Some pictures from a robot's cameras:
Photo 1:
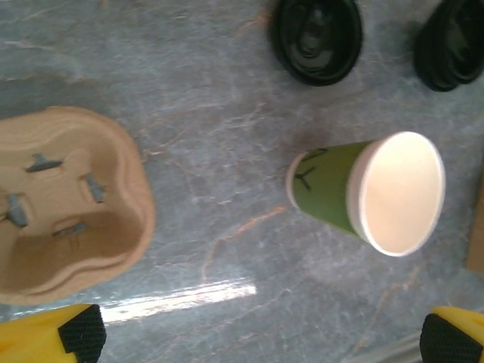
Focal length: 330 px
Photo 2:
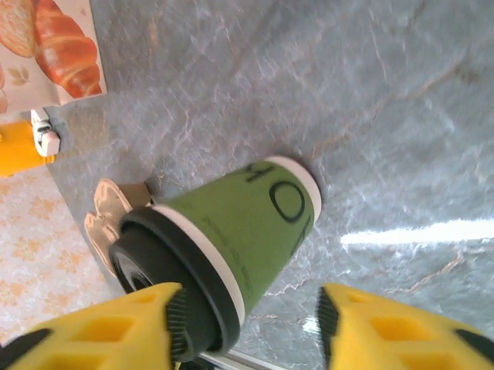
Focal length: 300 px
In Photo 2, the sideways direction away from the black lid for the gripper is right.
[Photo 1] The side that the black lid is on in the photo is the right.
